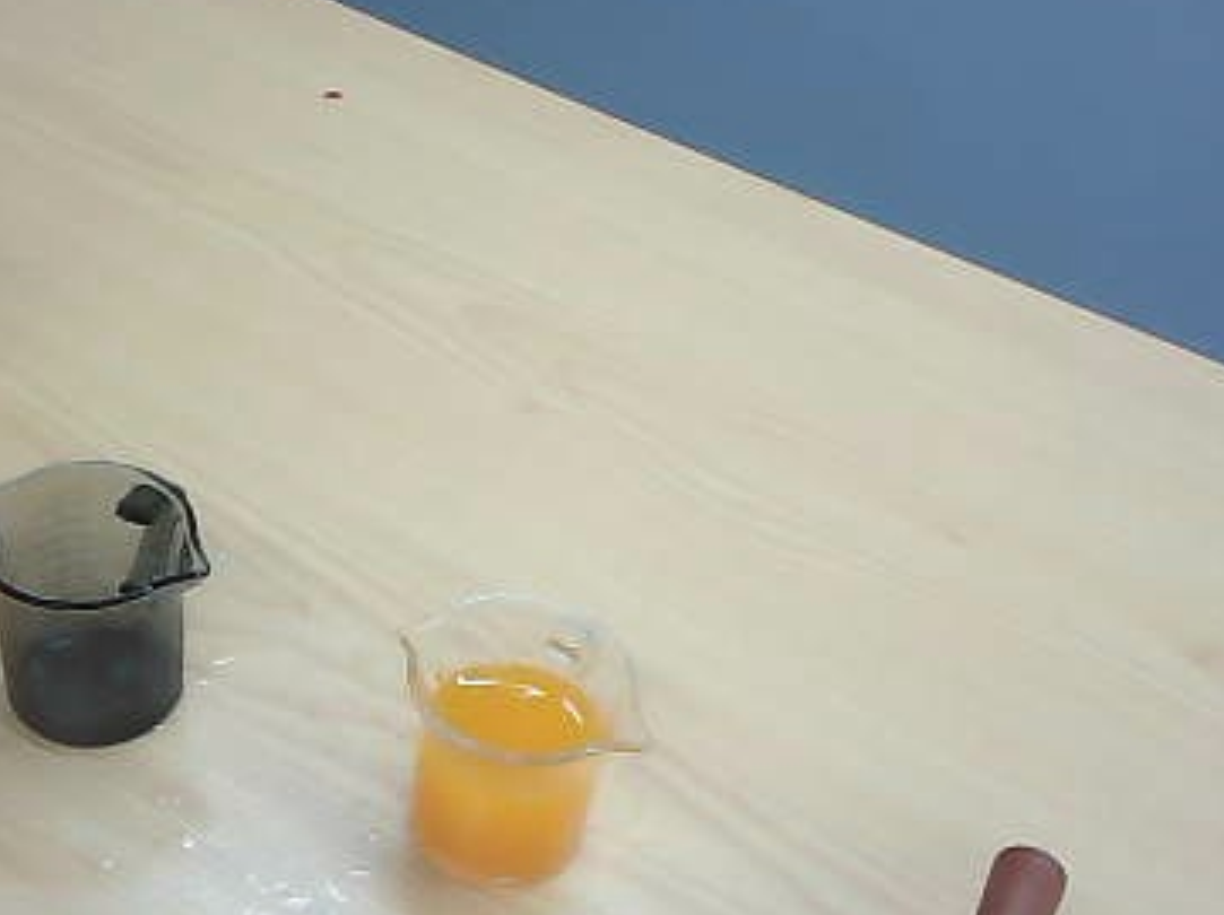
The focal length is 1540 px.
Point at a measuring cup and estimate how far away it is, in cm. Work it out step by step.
Location: (86, 608)
Endpoints: (62, 461), (136, 736)
Size in pixels = sqrt((136 - 62)^2 + (736 - 461)^2) = 285 px
Physical size: about 8.1 cm
Depth = focal length * physical size / size in pixels = 1540 * 8.1 / 285 = 43.8 cm
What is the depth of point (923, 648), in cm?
51.8
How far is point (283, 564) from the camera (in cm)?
50.6
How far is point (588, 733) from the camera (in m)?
0.417
